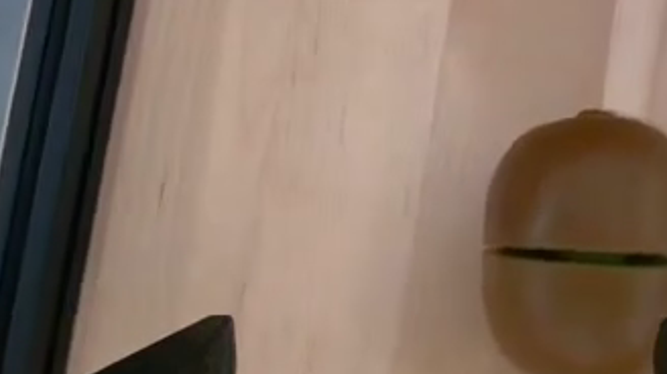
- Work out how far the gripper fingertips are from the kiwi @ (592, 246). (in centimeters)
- About 4.5 centimeters from the kiwi @ (592, 246).
